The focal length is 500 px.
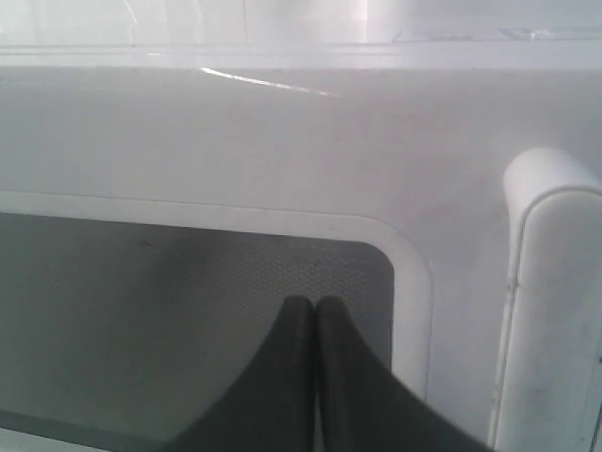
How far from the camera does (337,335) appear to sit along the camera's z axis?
0.318 ft

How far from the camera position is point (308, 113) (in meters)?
0.143

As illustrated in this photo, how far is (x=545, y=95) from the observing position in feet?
0.412

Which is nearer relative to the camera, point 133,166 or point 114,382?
point 133,166

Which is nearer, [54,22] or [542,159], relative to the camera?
[542,159]

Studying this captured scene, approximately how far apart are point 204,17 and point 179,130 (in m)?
0.465

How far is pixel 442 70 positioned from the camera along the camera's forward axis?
13.1 centimetres

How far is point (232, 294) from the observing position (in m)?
0.188

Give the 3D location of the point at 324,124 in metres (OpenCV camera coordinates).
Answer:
(0.007, -0.030, 0.143)

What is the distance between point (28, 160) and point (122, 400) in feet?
0.381

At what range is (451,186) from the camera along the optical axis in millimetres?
139

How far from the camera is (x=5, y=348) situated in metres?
0.241

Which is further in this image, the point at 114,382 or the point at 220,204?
the point at 114,382

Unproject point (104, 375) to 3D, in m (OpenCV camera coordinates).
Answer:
(-0.087, 0.066, 0.229)

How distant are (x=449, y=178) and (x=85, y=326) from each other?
16.6 centimetres

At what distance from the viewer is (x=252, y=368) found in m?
0.084
